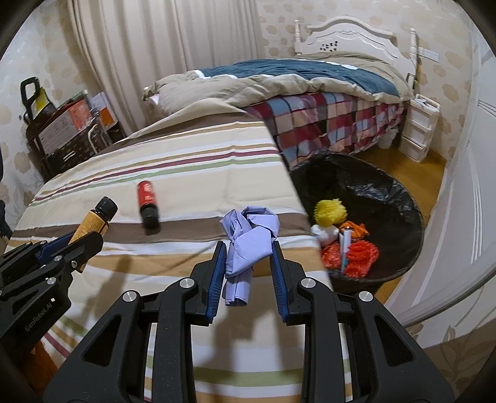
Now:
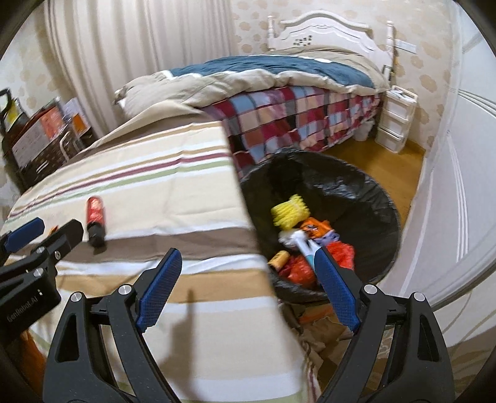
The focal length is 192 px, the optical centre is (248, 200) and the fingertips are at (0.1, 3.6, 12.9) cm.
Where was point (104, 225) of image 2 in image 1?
[157, 208]
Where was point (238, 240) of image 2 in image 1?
[298, 223]
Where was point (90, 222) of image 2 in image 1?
[144, 204]
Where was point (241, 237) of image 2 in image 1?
[300, 221]
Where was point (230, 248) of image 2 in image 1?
[292, 230]
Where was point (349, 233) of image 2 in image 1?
[376, 231]
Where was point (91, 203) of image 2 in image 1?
[144, 186]
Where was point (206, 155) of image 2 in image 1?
[257, 151]
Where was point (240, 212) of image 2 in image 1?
[296, 201]
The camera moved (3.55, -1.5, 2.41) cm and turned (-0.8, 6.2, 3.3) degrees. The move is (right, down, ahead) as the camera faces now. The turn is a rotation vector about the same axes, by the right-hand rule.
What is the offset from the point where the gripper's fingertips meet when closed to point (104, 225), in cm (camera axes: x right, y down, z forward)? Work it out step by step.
In image 1: (157, 208)
Lens distortion: too large to triangulate
Depth ≈ 16.8 cm
Right of the camera ≈ -16.2 cm
Down from the camera ≈ 2.9 cm
Offset = (right, down, depth) - fingertips = (-16.2, 2.9, 16.8) - (0.1, 3.6, 12.9) = (-16.3, -0.7, 3.9) cm
Would the fingertips close on that exact spot? no
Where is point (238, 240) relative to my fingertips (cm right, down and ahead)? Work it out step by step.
In image 1: (298, 223)
Lens distortion: small
Corrected for the turn = (298, 223) rotated by (0.8, -6.2, -3.3) degrees = (277, 218)
Parallax in x = 277 - 238 = 39 px
Pixels from centre = 277 - 248 = 29 px
Depth = (focal length · move right - pixels from centre · move ahead) / parallax = (192 · 3.55 - 29 · 2.41) / 39 = (681.6 - 69.89) / 39 = 611.71 / 39 = 15.7 cm
Right of the camera = (x - centre x) · depth / focal length = (238 - 248) · 15.7 / 192 = -0.8 cm
Down from the camera = (y - centre y) · depth / focal length = (240 - 200) · 15.7 / 192 = 3.3 cm
Offset = (right, down, depth) - fingertips = (-0.8, 3.3, 15.7) - (0.1, 3.6, 12.9) = (-0.9, -0.3, 2.8) cm
Would the fingertips close on that exact spot? no
